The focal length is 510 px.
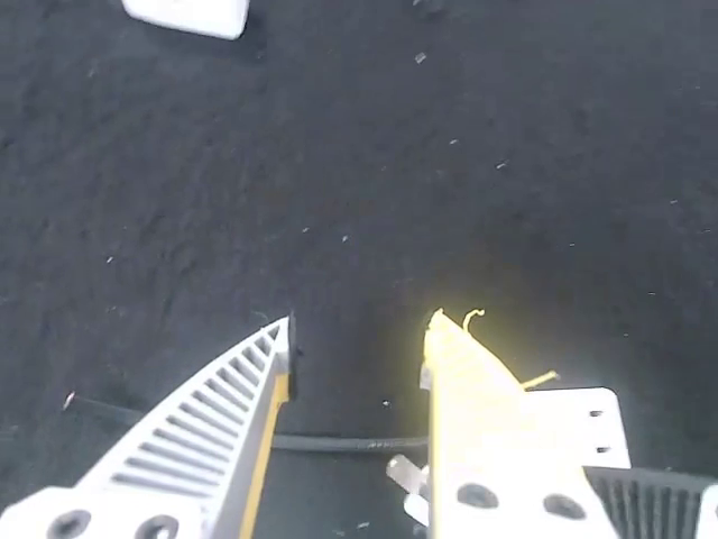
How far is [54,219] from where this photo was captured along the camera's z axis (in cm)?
19.2

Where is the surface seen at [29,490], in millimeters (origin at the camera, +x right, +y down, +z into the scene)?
(-100, 72, 161)

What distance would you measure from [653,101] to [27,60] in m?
0.29

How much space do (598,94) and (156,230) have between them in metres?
0.21

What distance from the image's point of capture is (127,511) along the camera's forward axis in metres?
0.07

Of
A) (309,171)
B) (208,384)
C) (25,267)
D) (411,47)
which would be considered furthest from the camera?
(411,47)

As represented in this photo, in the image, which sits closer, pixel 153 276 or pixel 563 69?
pixel 153 276

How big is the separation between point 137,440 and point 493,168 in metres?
0.19

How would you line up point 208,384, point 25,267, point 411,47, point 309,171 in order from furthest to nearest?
point 411,47 > point 309,171 > point 25,267 > point 208,384

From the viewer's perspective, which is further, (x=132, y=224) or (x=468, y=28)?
(x=468, y=28)

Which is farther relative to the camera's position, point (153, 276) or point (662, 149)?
point (662, 149)

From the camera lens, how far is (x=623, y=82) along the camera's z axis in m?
0.26

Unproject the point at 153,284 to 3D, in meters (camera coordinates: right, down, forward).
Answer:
(-0.071, 0.008, 0.189)

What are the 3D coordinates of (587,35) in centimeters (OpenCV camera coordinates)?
(12.3, -11.6, 26.2)

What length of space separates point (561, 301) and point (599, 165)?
72 millimetres

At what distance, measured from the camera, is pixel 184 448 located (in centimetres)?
8.5

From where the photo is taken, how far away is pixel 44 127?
0.20 meters

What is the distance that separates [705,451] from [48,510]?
223mm

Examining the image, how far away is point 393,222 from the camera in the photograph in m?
0.21

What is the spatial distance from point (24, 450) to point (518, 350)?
0.18 metres

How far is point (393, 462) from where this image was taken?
0.592 feet

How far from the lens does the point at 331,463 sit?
0.583 feet

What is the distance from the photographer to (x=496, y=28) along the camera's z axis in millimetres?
256
